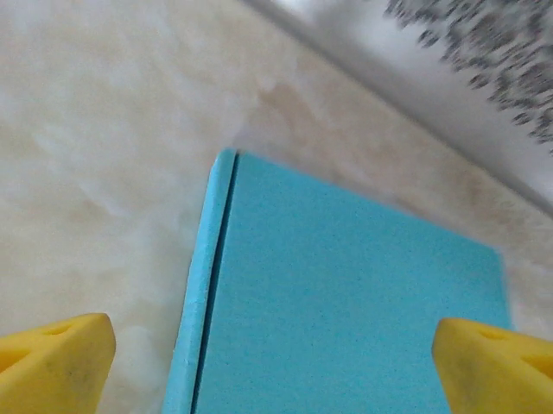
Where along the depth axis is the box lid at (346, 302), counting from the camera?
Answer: 15.1cm.
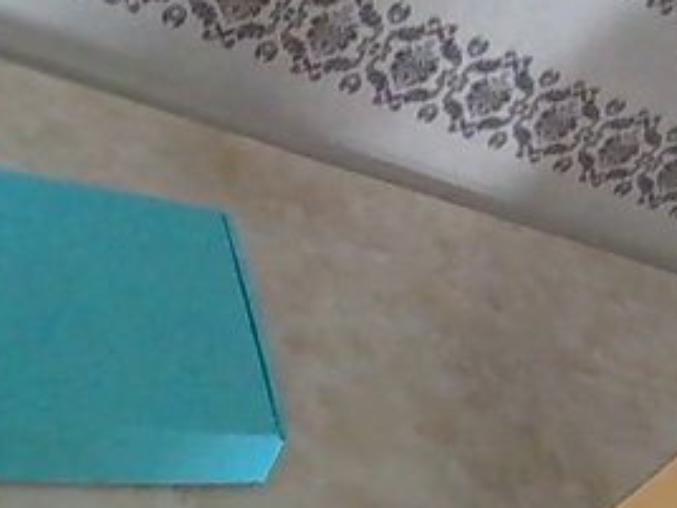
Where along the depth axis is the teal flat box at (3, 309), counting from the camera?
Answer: 38.6cm.
